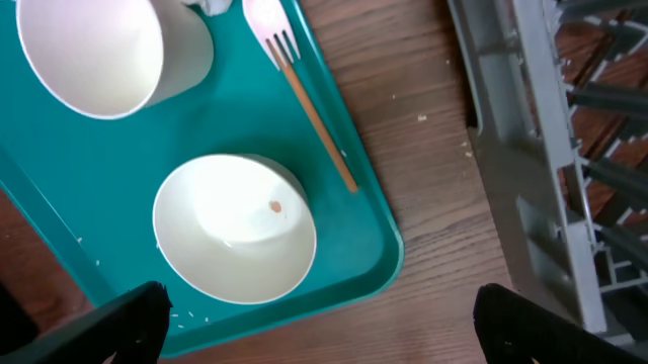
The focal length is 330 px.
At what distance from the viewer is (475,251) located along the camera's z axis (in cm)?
27.0

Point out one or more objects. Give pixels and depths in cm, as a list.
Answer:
- small white bowl (234, 228): 28.1 cm
- yellow-handled fork (305, 96): 23.5 cm
- teal tray (61, 203): 29.9 cm

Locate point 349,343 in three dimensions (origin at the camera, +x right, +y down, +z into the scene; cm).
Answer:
(2.8, 15.8, 31.8)

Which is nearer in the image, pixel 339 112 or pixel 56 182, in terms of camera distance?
pixel 339 112

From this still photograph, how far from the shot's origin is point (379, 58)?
0.749 ft

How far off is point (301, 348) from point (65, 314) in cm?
26.0

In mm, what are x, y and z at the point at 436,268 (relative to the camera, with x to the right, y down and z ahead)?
(99, 75, 279)

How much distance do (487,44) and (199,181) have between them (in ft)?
0.678

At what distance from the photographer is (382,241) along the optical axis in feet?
0.893

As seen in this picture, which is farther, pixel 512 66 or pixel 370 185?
pixel 370 185

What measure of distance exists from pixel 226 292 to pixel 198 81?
0.526 ft

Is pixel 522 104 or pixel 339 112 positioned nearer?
pixel 522 104

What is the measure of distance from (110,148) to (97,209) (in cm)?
6.4

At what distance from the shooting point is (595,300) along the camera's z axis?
0.160 metres

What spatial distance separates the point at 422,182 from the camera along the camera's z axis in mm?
255

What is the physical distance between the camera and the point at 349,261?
0.283 m

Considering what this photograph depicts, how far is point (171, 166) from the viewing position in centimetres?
27.1

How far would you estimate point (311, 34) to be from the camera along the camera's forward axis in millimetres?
213
